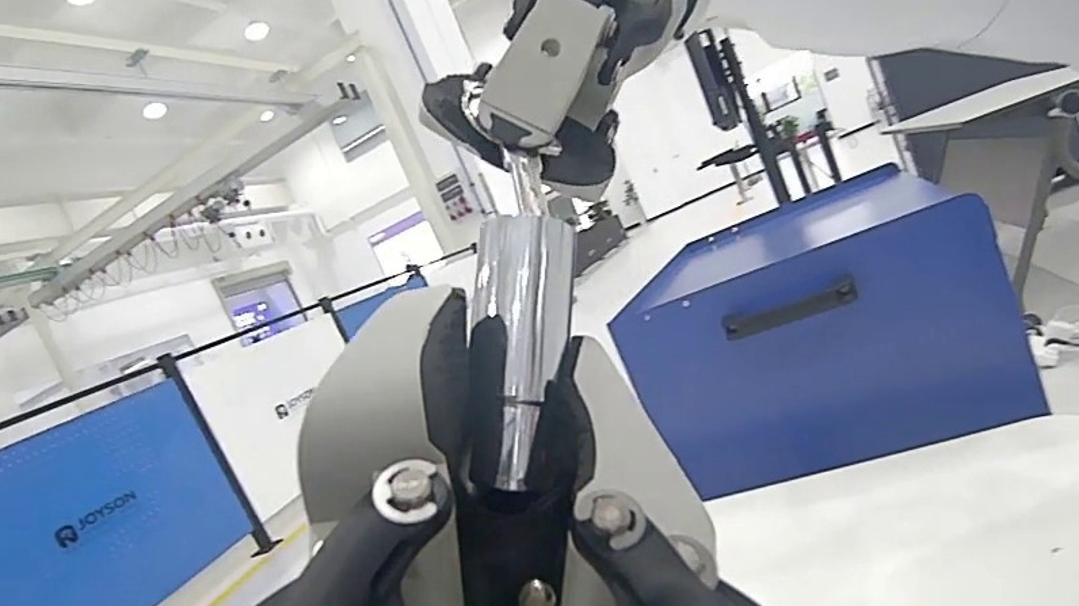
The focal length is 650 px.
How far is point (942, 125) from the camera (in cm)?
230.2
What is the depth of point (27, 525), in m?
3.076
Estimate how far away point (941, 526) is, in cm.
50.7
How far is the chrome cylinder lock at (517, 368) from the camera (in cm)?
12.3
